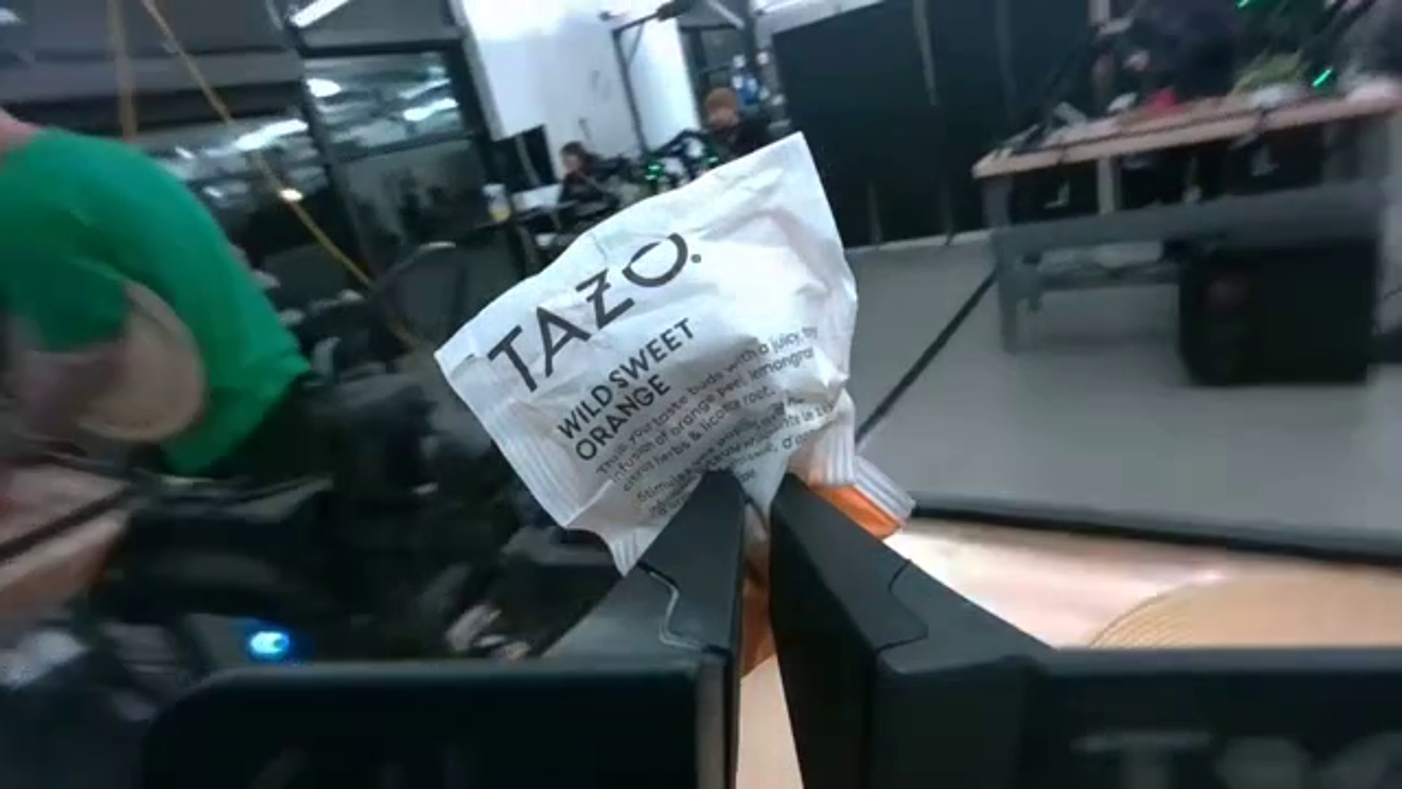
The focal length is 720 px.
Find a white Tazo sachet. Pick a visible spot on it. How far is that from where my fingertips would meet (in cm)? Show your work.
Where the fingertips would meet: at (766, 510), depth ≈ 10.9 cm
White Tazo sachet: at (645, 371), depth ≈ 10.3 cm
Ahead = object depth - fingertip depth = 10.3 - 10.9 = -0.6 cm
Right of the fingertips ≈ -1.8 cm
Down from the fingertips ≈ -2.1 cm
Total distance = √(ahead² + right² + down²) = √((-0.6)² + (-1.8)² + (-2.1)²) = 2.8 cm
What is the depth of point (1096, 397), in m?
2.55
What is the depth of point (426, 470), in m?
0.42
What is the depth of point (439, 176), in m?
4.73
